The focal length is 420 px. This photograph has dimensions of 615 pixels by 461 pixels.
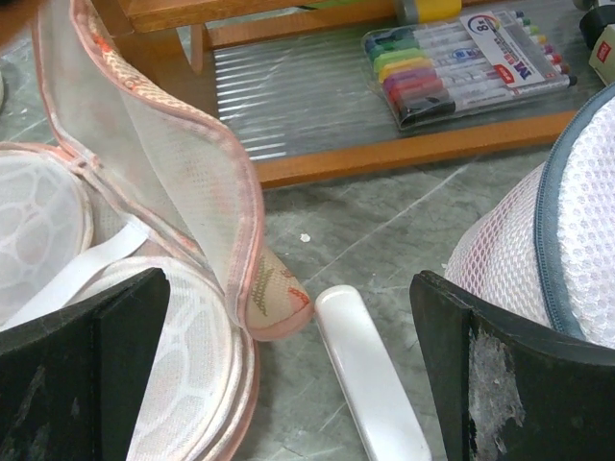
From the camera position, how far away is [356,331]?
8.96 inches

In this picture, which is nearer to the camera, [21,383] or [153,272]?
[21,383]

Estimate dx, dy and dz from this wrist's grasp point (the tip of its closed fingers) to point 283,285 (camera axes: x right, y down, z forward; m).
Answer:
(-0.005, 0.010, 0.066)

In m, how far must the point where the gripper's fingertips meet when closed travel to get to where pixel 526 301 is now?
0.090

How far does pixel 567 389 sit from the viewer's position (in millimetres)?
61

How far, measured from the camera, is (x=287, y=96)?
363 millimetres

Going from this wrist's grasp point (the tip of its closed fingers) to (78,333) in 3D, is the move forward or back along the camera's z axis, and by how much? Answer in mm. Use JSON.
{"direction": "back", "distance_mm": 59}

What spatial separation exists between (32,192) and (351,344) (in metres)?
0.279

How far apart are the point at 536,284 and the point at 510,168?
19.2 centimetres

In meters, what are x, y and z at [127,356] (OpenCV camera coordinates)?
(-0.050, 0.035, 0.115)

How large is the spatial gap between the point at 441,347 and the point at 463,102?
248 millimetres

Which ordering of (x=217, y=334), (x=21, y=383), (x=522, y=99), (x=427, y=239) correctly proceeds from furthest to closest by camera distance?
(x=522, y=99) > (x=427, y=239) > (x=217, y=334) > (x=21, y=383)

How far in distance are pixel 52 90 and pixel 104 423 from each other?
331 millimetres

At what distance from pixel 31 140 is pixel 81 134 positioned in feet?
0.206

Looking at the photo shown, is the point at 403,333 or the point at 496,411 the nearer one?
the point at 496,411

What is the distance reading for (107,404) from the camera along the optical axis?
103 mm

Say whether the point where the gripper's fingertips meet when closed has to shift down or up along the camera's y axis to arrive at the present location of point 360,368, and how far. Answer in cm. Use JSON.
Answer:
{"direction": "down", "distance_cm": 5.4}

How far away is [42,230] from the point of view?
319mm

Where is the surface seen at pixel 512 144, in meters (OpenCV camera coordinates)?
(0.148, -0.062, 0.301)

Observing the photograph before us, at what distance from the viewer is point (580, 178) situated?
138mm

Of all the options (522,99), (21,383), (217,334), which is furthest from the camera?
(522,99)

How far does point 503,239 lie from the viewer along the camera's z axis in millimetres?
187

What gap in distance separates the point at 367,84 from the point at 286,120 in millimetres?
75

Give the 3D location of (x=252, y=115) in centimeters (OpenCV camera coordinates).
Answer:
(-4.8, -9.9, 35.9)

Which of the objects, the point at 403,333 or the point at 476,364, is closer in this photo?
the point at 476,364

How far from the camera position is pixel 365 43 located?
14.09 inches

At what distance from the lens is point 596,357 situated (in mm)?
68
